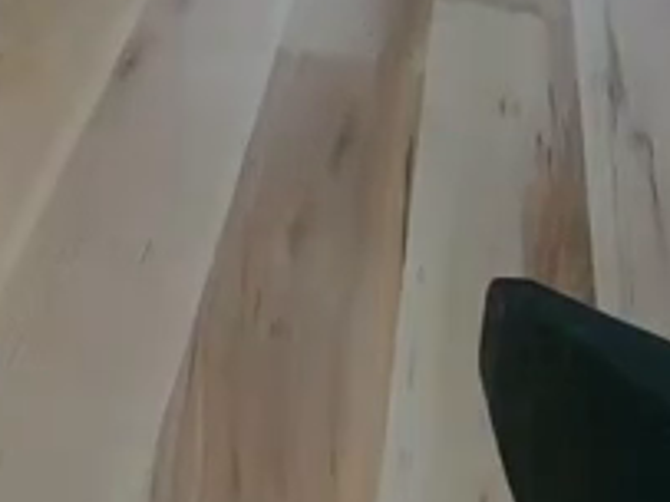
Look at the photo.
- camera to the spot at pixel (14, 80) distance pls
[centimetres] Number only.
= 29.4
- the depth at the spot at pixel (288, 338), in centimetres? Number only.
= 24.7
- Less than 60 cm between the lens and the spot at pixel (143, 249)? Return a boolean.
= True
- Determine whether the spot at pixel (18, 417) or the spot at pixel (14, 236) is closer to the camera.
= spot at pixel (18, 417)
